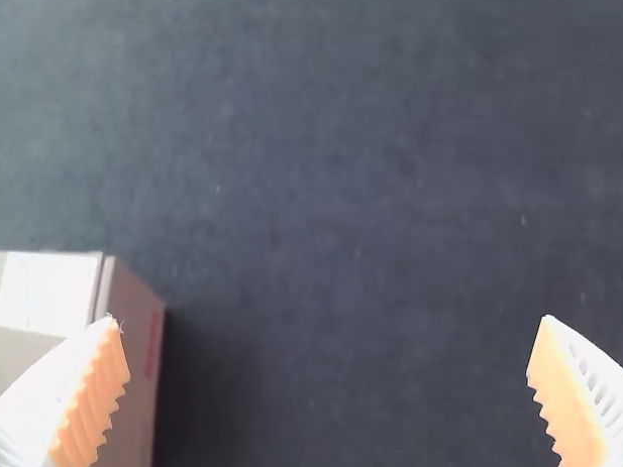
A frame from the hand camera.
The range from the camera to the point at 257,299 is 35.8 centimeters.
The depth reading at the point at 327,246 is 37.0 centimeters.
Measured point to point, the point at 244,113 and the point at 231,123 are 1.3 centimeters apart.
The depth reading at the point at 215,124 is 42.5 centimeters.
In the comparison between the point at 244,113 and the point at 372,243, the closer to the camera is the point at 372,243.
